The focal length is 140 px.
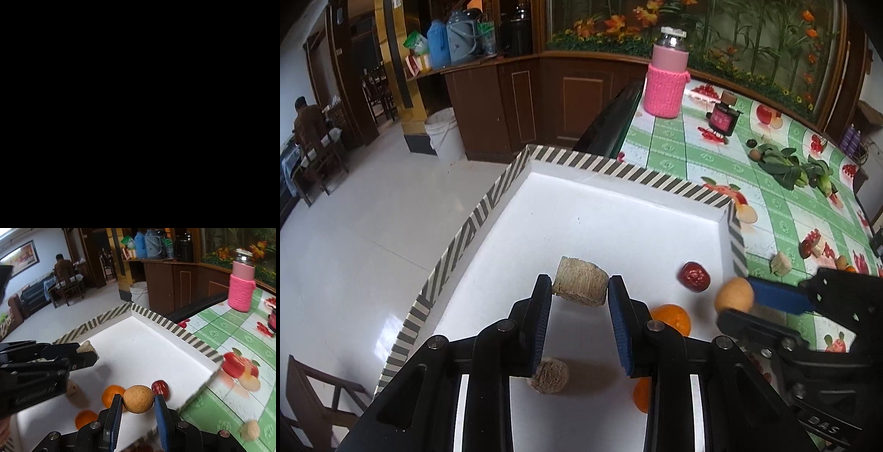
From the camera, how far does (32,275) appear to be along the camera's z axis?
3254 mm

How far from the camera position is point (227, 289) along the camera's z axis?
0.998 metres

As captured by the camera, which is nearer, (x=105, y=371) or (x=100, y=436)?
(x=100, y=436)

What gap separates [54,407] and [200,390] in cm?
20.9

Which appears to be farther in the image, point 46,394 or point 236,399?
point 236,399

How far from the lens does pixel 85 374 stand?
0.686 feet

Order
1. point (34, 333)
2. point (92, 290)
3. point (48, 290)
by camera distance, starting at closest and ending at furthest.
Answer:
point (34, 333) → point (48, 290) → point (92, 290)

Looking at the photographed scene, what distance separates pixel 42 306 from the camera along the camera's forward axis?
3429 mm

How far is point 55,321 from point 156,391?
274.0cm

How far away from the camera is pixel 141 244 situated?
133.1 cm

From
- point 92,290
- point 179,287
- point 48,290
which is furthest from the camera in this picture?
point 92,290

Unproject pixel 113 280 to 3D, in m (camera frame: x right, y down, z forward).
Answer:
(-0.703, -1.773, 3.779)

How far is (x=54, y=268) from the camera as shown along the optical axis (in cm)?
236.2

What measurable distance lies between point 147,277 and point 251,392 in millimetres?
1627

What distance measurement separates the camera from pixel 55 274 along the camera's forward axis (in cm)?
247.4

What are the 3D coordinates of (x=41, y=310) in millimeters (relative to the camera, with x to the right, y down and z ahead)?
(-2701, -960, 3239)

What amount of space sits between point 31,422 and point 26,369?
0.148 meters

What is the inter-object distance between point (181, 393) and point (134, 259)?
175.6cm

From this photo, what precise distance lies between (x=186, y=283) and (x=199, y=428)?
1404 mm

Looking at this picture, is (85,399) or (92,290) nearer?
(85,399)

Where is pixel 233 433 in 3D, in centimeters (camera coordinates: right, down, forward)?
(12.4, 11.1, 11.5)

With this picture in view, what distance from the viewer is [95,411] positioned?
15.9 centimetres

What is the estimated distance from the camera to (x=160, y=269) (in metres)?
1.317
